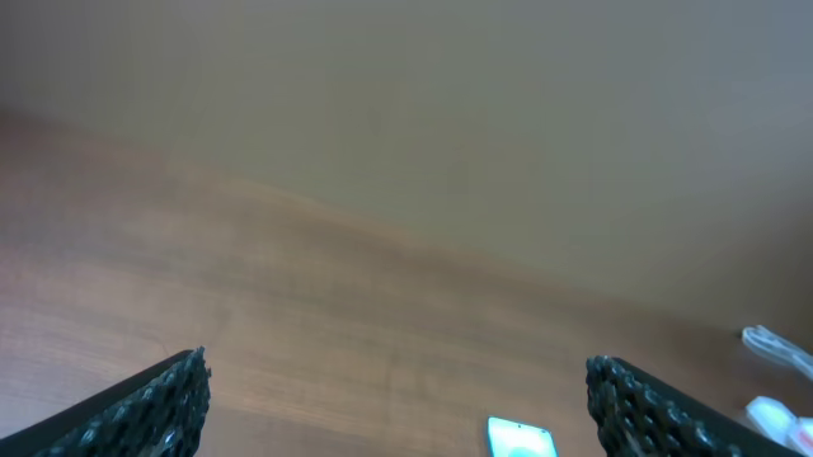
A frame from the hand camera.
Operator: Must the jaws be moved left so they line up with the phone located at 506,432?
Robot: no
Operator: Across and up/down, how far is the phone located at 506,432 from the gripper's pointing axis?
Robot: It's 9.3 cm right and 26.7 cm down in the gripper's frame.
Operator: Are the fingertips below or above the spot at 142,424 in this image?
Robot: The fingertips appear above the spot at 142,424 in the image.
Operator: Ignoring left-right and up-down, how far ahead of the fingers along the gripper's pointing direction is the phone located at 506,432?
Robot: About 19.1 cm, forward only.
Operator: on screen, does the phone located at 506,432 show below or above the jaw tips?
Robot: The phone located at 506,432 appears below the jaw tips in the shot.
